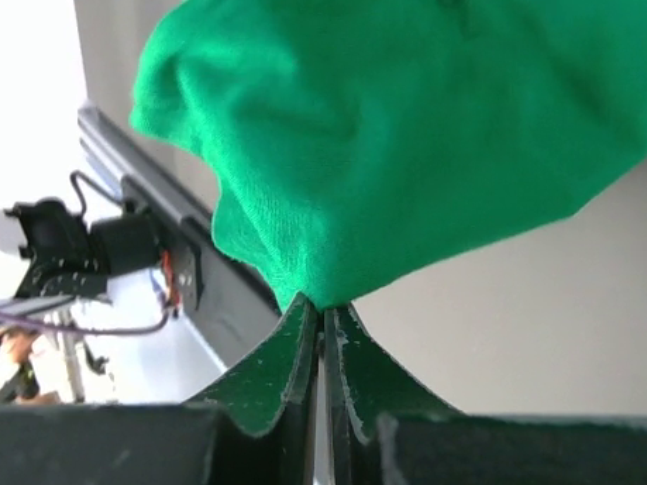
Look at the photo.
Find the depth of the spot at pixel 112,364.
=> That's 42.5 inches.
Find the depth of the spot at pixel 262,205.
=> That's 5.3 inches.
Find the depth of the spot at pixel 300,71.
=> That's 5.7 inches.
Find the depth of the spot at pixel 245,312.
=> That's 18.6 inches.
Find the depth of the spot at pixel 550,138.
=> That's 6.9 inches.
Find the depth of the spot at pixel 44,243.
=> That's 19.9 inches.
